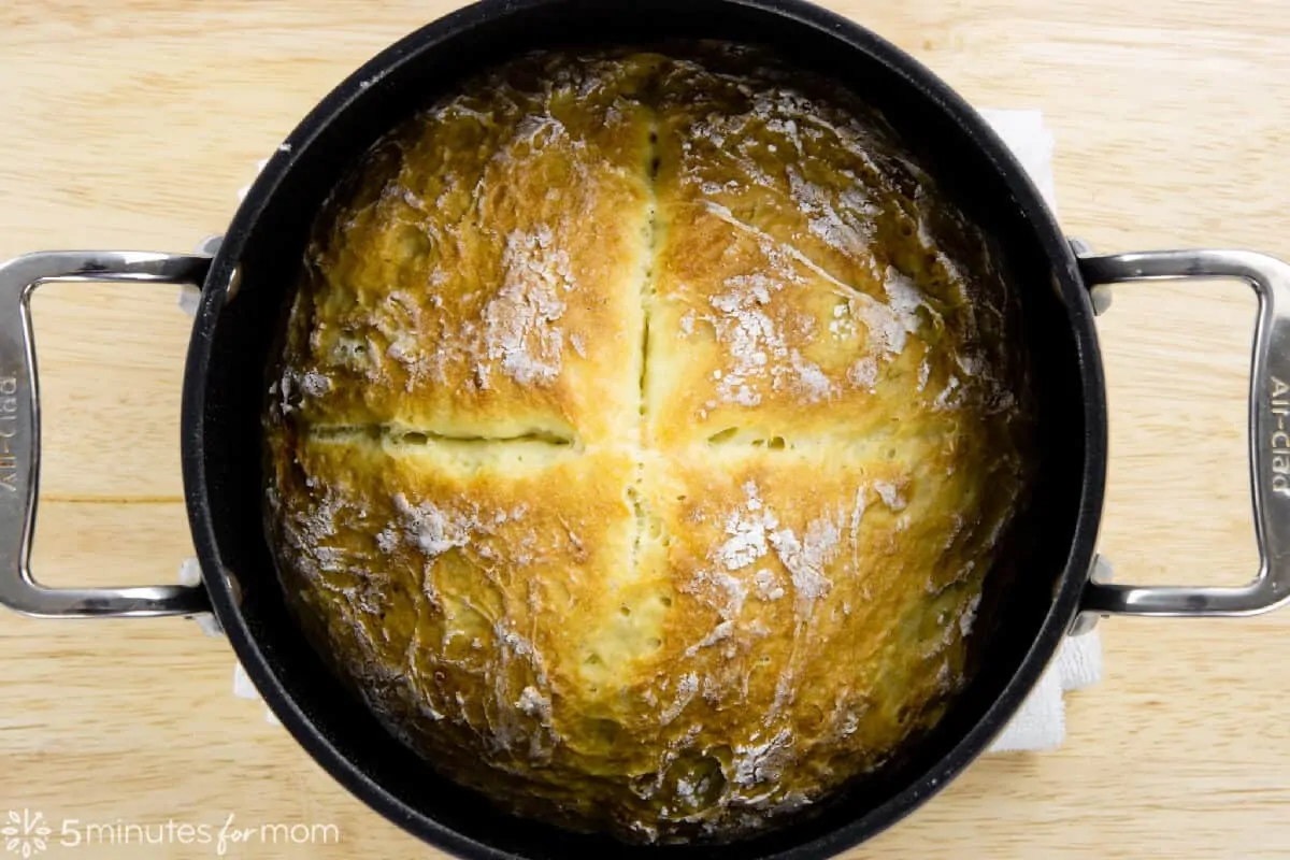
distant one of the golden brown bread crust, pixel column 974, row 25 = Pixel column 974, row 25
depth offset pixel column 1162, row 59 relative to pixel column 677, row 6 = 132 millimeters
lens-to-pixel column 853, row 712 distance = 522 millimeters
distance pixel column 853, row 712 to the golden brown bread crust near column 646, row 440 = 101 millimeters
